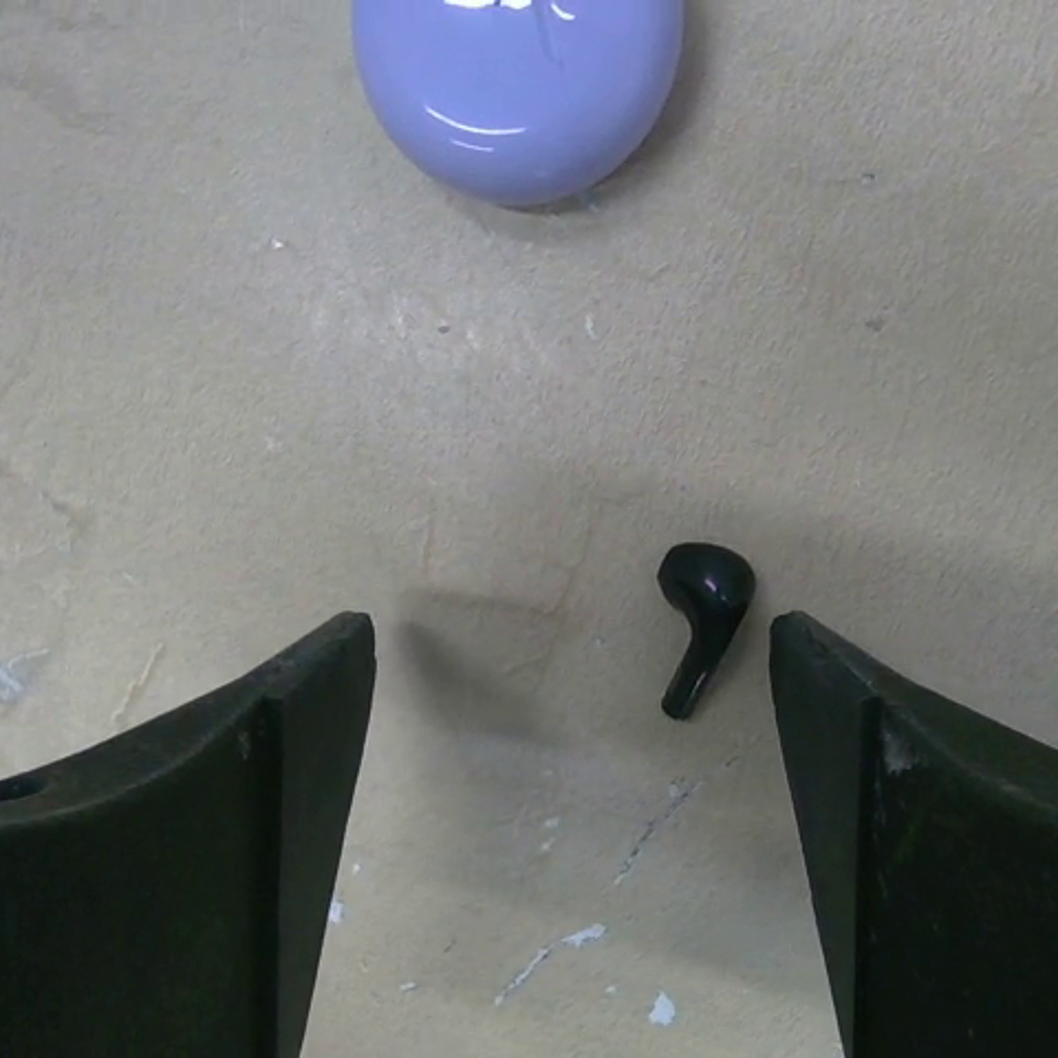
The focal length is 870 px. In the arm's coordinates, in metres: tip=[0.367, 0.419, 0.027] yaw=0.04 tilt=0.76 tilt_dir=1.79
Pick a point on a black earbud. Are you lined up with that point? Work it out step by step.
Black earbud: pixel (699, 622)
Going straight down, the gripper lands at: (580, 620)
Offset right in the picture ≈ 0.021 m
Offset up in the picture ≈ 0.002 m
Picture right, in the arm's axes = (cos(yaw), sin(yaw)) = (cos(0.04), sin(0.04)) = (0.999, 0.040)
Picture up, in the arm's axes = (-sin(yaw), cos(yaw)) = (-0.040, 0.999)
Move = offset right × picture right + offset up × picture up = 0.021 × (0.999, 0.040) + 0.002 × (-0.040, 0.999) = (0.021, 0.003) m
Goal = tip + move = (0.367, 0.419) + (0.021, 0.003) = (0.388, 0.422) m
Length of the move = √(0.021² + 0.003²) = 0.021 m
Lined up (within 0.02 m)? 0.021 ≥ 0.02, so no
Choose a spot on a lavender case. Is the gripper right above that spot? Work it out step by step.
Lavender case: pixel (514, 89)
Going straight down, the gripper lands at: (580, 620)
Offset right in the picture ≈ -0.005 m
Offset up in the picture ≈ 0.082 m
Picture right, in the arm's axes = (cos(yaw), sin(yaw)) = (cos(0.04), sin(0.04)) = (0.999, 0.040)
Picture up, in the arm's axes = (-sin(yaw), cos(yaw)) = (-0.040, 0.999)
Move = offset right × picture right + offset up × picture up = -0.005 × (0.999, 0.040) + 0.082 × (-0.040, 0.999) = (-0.008, 0.082) m
Goal = tip + move = (0.367, 0.419) + (-0.008, 0.082) = (0.359, 0.501) m
Length of the move = √((-0.008)² + 0.082²) = 0.082 m
Lined up (within 0.02 m)? 0.082 ≥ 0.02, so no
